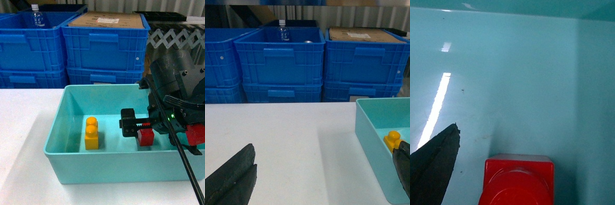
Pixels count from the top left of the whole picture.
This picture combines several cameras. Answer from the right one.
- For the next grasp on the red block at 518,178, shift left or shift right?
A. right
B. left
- B
